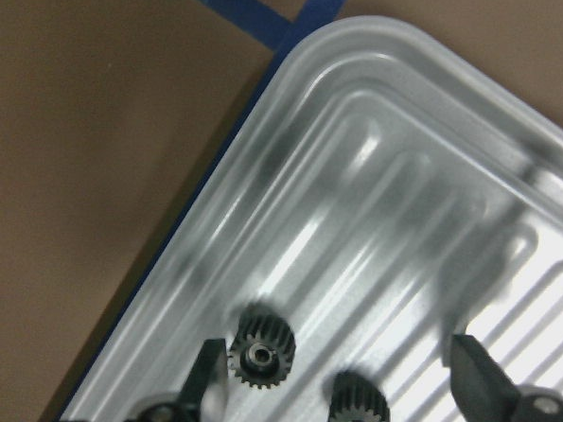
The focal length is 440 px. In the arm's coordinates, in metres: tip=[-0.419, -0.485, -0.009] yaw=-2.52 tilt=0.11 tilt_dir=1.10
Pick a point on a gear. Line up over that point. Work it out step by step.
Gear: at (358, 402)
Going straight down, the gripper lands at: (337, 353)
Error right in the image ≈ 0.008 m
Error up in the image ≈ -0.009 m
Image right, in the arm's axes = (cos(yaw), sin(yaw)) = (cos(-2.52), sin(-2.52)) = (-0.813, -0.582)
Image up, in the arm's axes = (-sin(yaw), cos(yaw)) = (0.582, -0.813)
Move = error right * image right + error up * image up = 0.008 * (-0.813, -0.582) + (-0.009) * (0.582, -0.813) = (-0.012, 0.003) m
Goal = tip + move = (-0.419, -0.485) + (-0.012, 0.003) = (-0.431, -0.482) m
Length of the move = sqrt((-0.012)^2 + 0.003^2) = 0.012 m
Lined up to begin with (within 0.02 m)? 0.012 < 0.02, so yes
